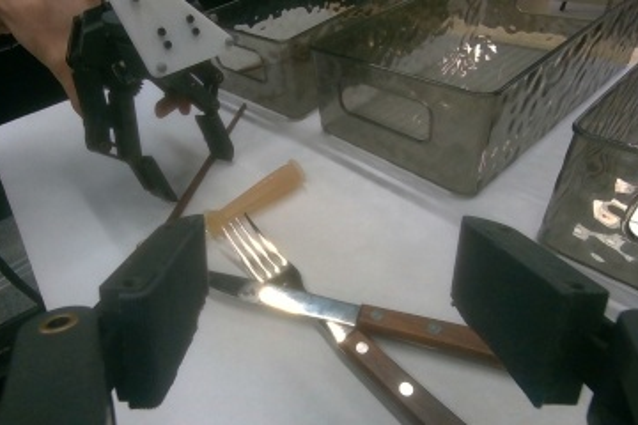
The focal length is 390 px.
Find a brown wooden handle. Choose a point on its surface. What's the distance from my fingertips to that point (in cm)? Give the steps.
Where the fingertips would meet: pixel (325, 235), depth ≈ 11.2 cm
Brown wooden handle: pixel (438, 333), depth ≈ 18.2 cm
Forward = object depth - fingertip depth = 18.2 - 11.2 = 7.0 cm
Right of the fingertips ≈ 5.9 cm
Down from the fingertips ≈ 5.1 cm
Total distance = √(forward² + right² + down²) = √(7.0² + 5.9² + 5.1²) = 10.5 cm
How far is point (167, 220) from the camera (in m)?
0.29
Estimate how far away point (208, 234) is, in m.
0.27
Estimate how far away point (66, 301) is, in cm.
24.7
